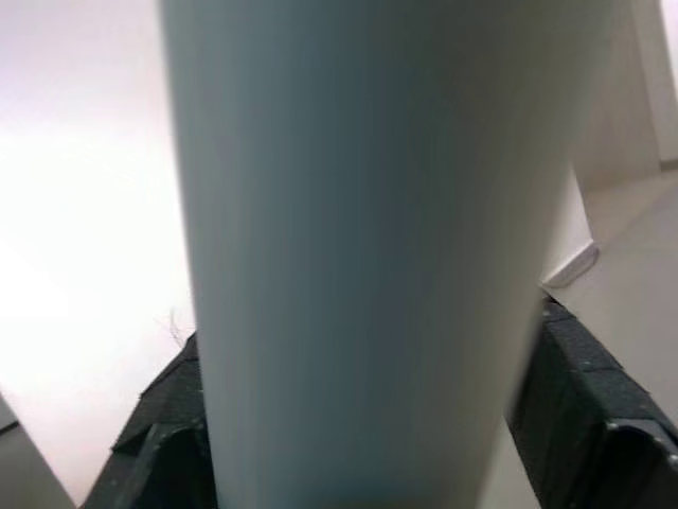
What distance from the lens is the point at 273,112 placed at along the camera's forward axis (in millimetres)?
46

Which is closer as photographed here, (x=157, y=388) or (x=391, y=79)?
(x=391, y=79)

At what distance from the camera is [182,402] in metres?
0.063

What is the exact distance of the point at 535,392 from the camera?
7.1 centimetres

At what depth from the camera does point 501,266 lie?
0.187 ft

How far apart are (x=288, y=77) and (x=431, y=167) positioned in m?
0.018

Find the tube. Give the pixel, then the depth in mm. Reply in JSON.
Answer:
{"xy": [360, 265], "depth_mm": 48}

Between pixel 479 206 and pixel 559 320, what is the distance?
36mm

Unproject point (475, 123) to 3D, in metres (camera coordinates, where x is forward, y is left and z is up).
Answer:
(0.047, -0.015, 0.014)

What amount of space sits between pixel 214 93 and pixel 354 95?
1.9 cm

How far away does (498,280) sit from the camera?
0.188 ft

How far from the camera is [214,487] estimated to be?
65mm

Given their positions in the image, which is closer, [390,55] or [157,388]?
[390,55]

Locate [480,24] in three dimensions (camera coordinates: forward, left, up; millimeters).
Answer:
(44, -15, 23)

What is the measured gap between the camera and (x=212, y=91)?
52 mm

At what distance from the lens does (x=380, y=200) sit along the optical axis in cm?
4.6
